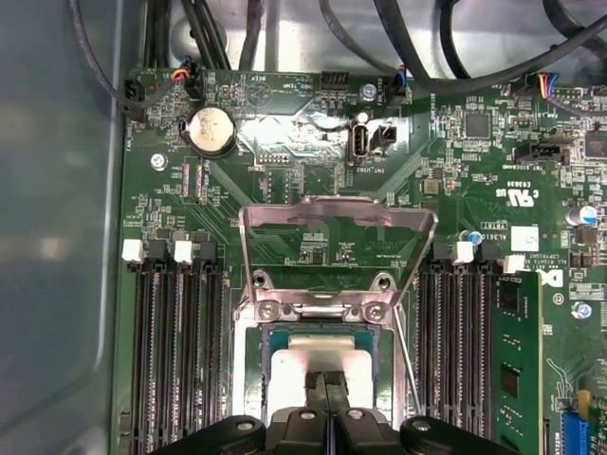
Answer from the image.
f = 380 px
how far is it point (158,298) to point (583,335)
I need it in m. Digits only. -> 0.195
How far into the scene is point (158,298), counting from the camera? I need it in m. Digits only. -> 0.164
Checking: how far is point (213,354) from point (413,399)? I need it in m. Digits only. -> 0.091
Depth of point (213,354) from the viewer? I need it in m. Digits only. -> 0.165
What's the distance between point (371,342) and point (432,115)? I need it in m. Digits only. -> 0.109
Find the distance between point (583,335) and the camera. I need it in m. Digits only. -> 0.173
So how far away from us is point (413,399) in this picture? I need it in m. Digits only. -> 0.167
